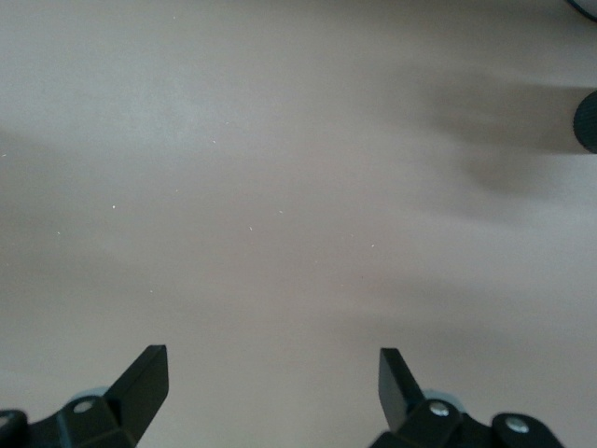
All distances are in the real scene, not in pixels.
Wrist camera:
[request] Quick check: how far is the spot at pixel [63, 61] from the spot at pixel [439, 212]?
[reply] 61.4 cm
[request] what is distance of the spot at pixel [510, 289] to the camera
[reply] 56.5 cm
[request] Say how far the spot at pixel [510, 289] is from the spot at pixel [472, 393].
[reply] 18.4 cm
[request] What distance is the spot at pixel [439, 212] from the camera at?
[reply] 55.2 cm
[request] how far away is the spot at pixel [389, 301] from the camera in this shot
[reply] 57.4 cm
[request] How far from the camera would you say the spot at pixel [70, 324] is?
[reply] 59.6 cm
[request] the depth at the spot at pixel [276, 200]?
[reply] 55.8 cm
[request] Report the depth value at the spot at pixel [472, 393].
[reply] 59.0 cm
